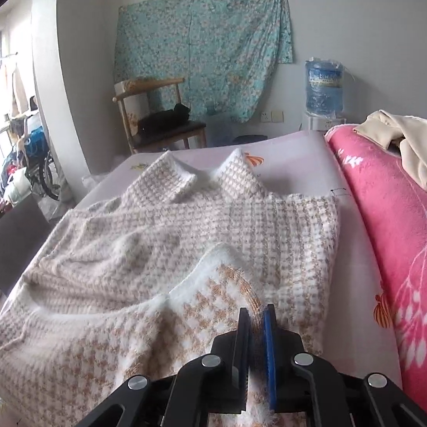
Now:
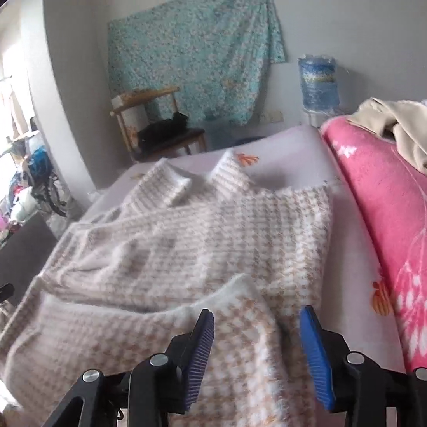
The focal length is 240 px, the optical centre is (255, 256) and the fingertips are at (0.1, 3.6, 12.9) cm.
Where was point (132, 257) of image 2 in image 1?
[135, 252]
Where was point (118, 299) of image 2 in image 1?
[120, 295]
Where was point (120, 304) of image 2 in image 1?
[122, 300]
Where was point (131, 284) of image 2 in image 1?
[134, 281]
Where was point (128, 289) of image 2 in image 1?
[132, 285]
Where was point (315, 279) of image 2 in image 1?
[324, 289]
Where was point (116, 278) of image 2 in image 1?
[119, 273]
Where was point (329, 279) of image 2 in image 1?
[334, 289]
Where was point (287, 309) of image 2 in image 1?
[298, 315]
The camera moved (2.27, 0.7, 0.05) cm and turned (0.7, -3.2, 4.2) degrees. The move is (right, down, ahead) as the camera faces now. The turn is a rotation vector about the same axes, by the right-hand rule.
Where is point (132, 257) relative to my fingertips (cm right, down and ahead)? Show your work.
Same point in image 1: (135, 252)
Lens distortion: too large to triangulate
Estimated depth ≈ 26.1 cm
Right of the camera ≈ -14.8 cm
Down from the camera ≈ 0.1 cm
Offset = (right, down, depth) - fingertips = (-14.8, 0.1, 26.1) - (0.1, 3.6, 12.9) = (-14.9, -3.5, 13.2) cm
Is that point where the fingertips would close? no
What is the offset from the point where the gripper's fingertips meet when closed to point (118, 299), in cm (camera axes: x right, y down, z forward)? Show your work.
Same point in image 1: (120, 295)
Lens distortion: too large to triangulate
Estimated depth ≈ 21.8 cm
Right of the camera ≈ -14.2 cm
Down from the camera ≈ 4.5 cm
Offset = (right, down, depth) - fingertips = (-14.2, 4.5, 21.8) - (0.1, 3.6, 12.9) = (-14.3, 0.9, 8.9) cm
Is that point where the fingertips would close? no
